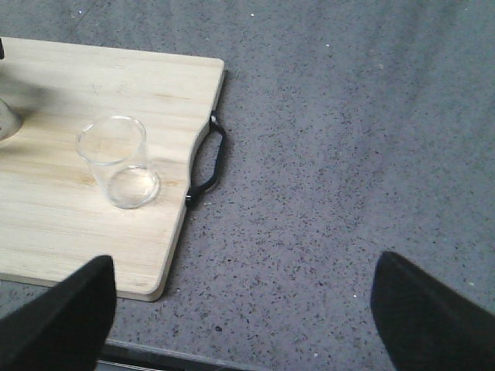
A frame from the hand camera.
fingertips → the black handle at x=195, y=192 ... 21 centimetres
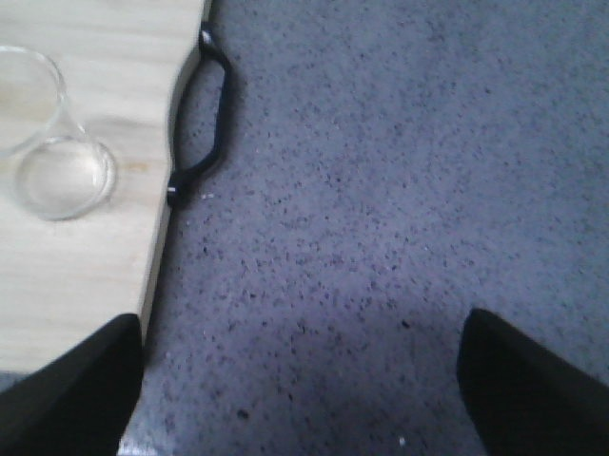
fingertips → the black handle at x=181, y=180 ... 13 centimetres
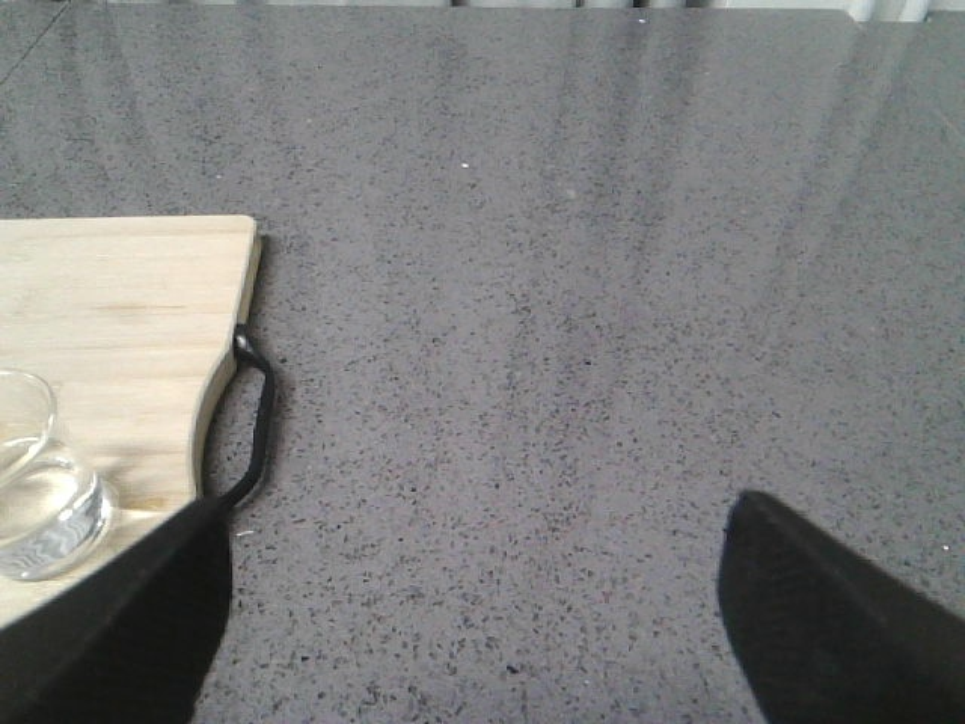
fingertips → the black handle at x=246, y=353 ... 25 centimetres
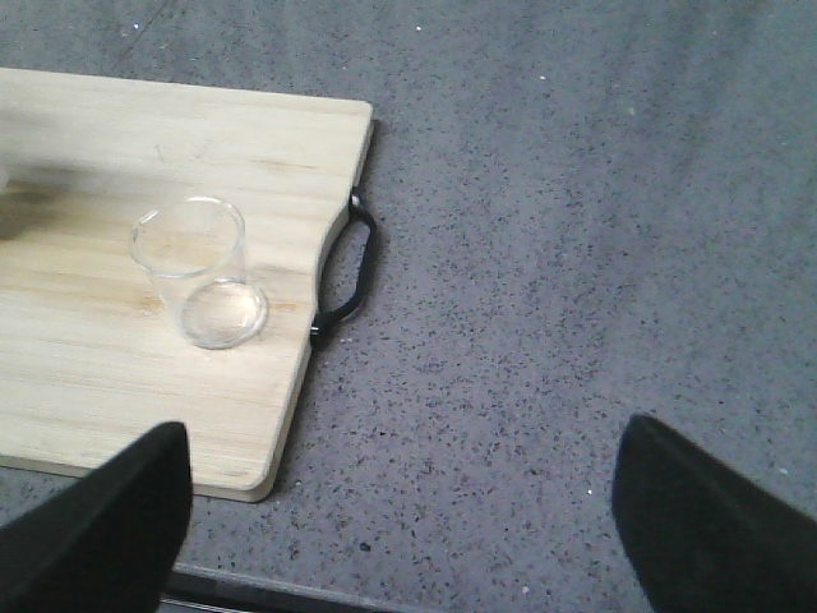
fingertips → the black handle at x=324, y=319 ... 21 centimetres
